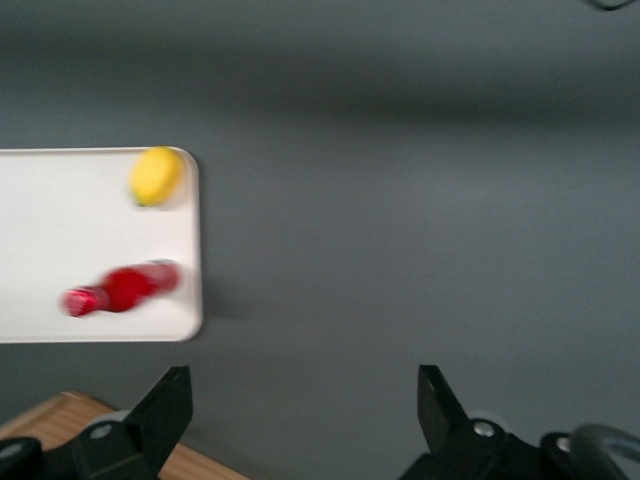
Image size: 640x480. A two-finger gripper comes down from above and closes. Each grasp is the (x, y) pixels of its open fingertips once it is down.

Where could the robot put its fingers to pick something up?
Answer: [[100, 272], [112, 321]]

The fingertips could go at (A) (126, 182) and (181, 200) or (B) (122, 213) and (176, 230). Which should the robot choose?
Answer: A

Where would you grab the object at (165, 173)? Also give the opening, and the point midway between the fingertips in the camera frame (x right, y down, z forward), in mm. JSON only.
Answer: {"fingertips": [[134, 156], [187, 194]], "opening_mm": 89, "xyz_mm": [-223, -89, 524]}

